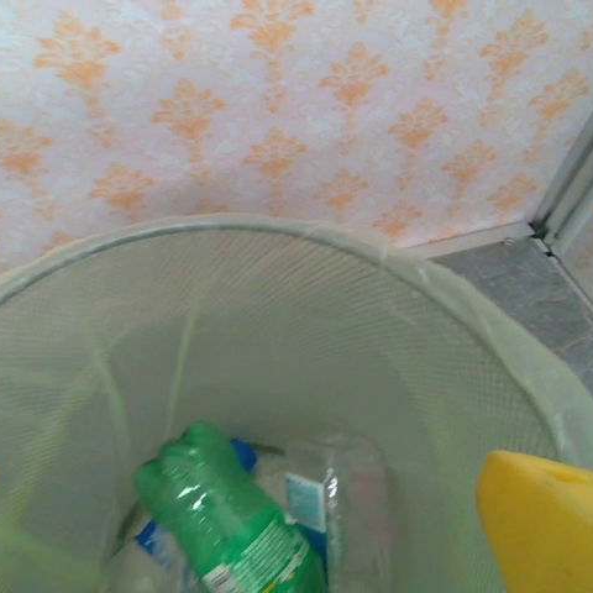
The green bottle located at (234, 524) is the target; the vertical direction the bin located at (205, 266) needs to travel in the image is down.
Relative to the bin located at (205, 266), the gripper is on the right.
